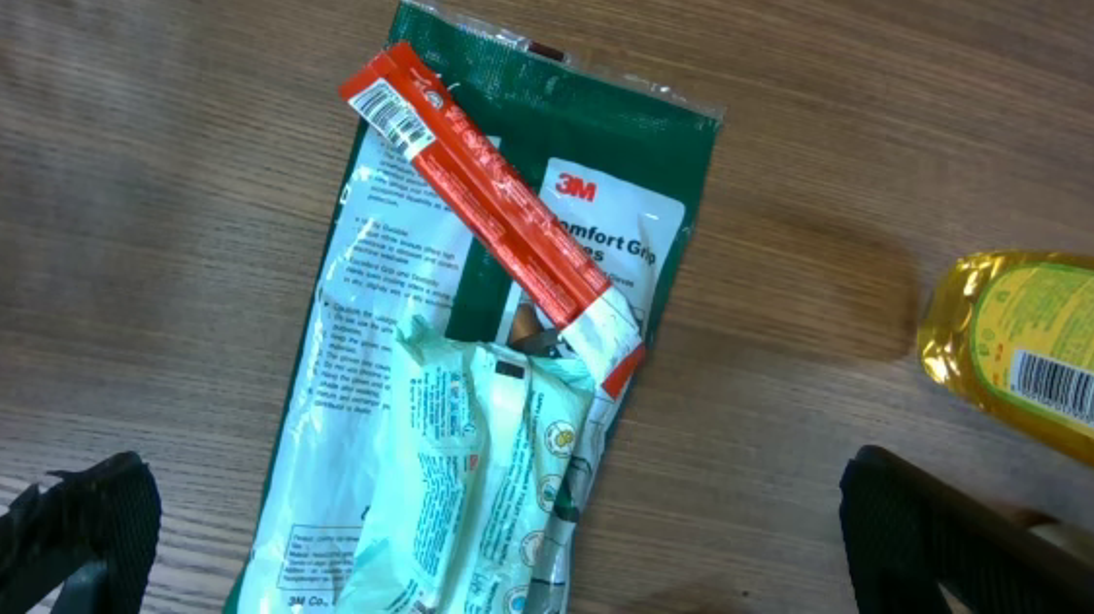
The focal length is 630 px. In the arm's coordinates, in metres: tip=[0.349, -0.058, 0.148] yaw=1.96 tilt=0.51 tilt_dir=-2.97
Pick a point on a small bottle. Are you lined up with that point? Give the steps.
Small bottle: pixel (1028, 323)
Where the gripper would land: (470, 377)
Offset right in the image ≈ 0.186 m
Offset up in the image ≈ 0.020 m
Image right, in the arm's axes = (cos(yaw), sin(yaw)) = (cos(1.96), sin(1.96)) = (-0.379, 0.925)
Image up, in the arm's axes = (-sin(yaw), cos(yaw)) = (-0.925, -0.379)
Move = offset right · image right + offset up · image up = 0.186 · (-0.379, 0.925) + 0.020 · (-0.925, -0.379) = (-0.089, 0.164) m
Goal = tip + move = (0.349, -0.058) + (-0.089, 0.164) = (0.260, 0.106) m
Distance to move = √((-0.089)² + 0.164²) = 0.187 m
Lined up (within 0.02 m)? 0.187 ≥ 0.02, so no
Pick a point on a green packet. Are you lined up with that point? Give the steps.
Green packet: pixel (605, 140)
Where the gripper would land: (470, 377)
Offset right in the image ≈ 0.055 m
Offset up in the image ≈ 0.091 m
Image right, in the arm's axes = (cos(yaw), sin(yaw)) = (cos(1.96), sin(1.96)) = (-0.379, 0.925)
Image up, in the arm's axes = (-sin(yaw), cos(yaw)) = (-0.925, -0.379)
Move = offset right · image right + offset up · image up = 0.055 · (-0.379, 0.925) + 0.091 · (-0.925, -0.379) = (-0.105, 0.016) m
Goal = tip + move = (0.349, -0.058) + (-0.105, 0.016) = (0.244, -0.042) m
Distance to move = √((-0.105)² + 0.016²) = 0.106 m
Lined up (within 0.02 m)? 0.106 ≥ 0.02, so no
